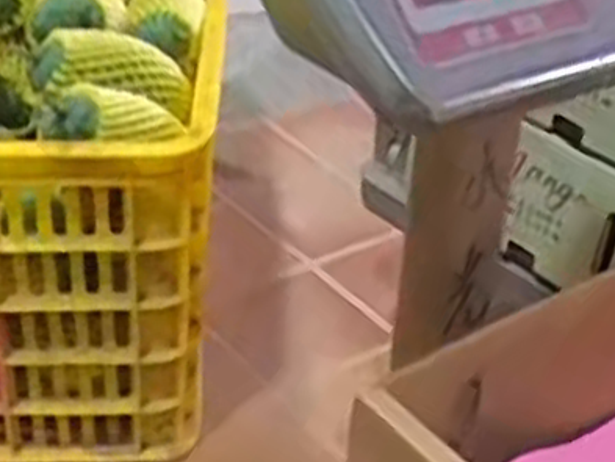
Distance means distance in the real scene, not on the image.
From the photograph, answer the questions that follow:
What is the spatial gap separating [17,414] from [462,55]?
1.965 ft

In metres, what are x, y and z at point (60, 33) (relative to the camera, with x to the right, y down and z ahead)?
(-0.183, -0.146, 0.802)

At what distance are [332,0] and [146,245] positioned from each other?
424mm

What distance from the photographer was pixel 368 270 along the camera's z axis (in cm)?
119.4

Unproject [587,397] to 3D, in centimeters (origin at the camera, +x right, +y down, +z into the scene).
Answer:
(15.2, 9.0, 58.0)

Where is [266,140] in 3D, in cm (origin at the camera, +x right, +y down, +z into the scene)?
(-5.8, -12.8, 152.7)

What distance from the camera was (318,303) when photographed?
1167mm

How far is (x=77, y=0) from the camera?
2.704 ft

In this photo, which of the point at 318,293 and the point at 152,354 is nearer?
the point at 152,354

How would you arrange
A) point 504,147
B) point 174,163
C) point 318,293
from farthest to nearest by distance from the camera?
point 318,293 > point 174,163 > point 504,147

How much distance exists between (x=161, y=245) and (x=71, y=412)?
0.618 ft

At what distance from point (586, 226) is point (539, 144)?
77mm

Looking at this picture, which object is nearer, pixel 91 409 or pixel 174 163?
pixel 174 163

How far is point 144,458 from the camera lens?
0.916m

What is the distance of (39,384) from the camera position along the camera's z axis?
0.879 meters

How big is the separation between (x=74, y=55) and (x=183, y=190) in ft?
0.433

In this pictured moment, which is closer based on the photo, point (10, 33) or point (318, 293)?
point (10, 33)

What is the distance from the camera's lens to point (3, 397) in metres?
0.872

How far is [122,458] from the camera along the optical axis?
3.005 feet

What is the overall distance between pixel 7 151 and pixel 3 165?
0.052 ft

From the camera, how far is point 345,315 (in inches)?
44.99

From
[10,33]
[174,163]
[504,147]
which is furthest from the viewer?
[10,33]

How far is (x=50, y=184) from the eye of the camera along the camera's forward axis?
77.6 cm
